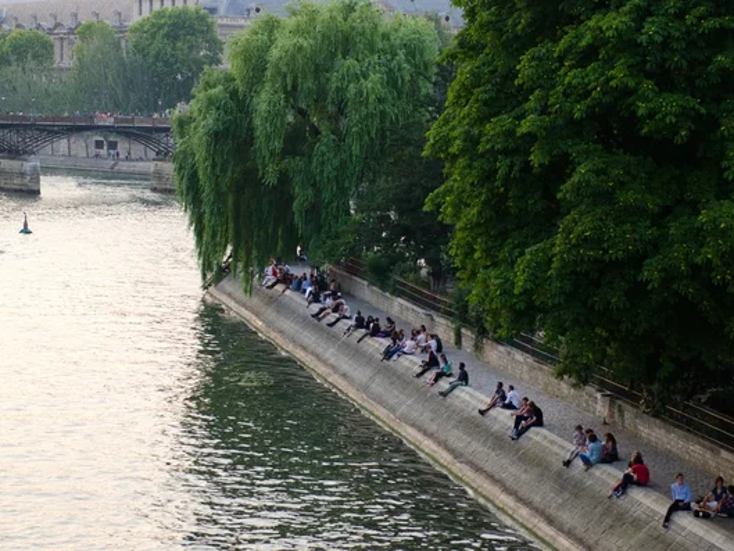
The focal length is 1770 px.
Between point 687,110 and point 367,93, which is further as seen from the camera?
point 367,93

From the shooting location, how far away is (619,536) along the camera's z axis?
32.3 meters

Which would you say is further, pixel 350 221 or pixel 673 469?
pixel 350 221

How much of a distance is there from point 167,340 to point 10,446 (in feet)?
57.9

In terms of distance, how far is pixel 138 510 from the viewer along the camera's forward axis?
36.7 meters

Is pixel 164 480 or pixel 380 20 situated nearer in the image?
pixel 164 480

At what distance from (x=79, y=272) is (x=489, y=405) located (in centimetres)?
4127

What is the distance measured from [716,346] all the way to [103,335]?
32951 millimetres

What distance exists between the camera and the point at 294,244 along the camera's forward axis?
2536 inches

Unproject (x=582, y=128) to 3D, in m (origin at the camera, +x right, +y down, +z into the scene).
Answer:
(3.86, -2.64, 31.70)

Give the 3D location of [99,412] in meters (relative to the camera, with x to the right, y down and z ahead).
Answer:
(-7.05, 3.61, 46.54)

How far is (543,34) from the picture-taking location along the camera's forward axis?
3353 centimetres

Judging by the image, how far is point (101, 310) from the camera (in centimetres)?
6660

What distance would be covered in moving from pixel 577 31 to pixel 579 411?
12.9m

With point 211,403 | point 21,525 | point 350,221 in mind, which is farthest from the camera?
point 350,221

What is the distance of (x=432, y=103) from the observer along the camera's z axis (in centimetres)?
6086

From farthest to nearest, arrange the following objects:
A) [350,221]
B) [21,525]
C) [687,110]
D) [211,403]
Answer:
[350,221]
[211,403]
[21,525]
[687,110]

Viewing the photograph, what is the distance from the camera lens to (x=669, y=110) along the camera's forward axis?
29.5m

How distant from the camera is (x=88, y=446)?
42.5m

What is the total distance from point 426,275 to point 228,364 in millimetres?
8979

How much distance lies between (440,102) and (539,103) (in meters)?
29.1

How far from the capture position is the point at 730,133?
29567mm

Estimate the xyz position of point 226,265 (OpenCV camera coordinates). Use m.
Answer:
(-5.56, -0.39, 70.18)
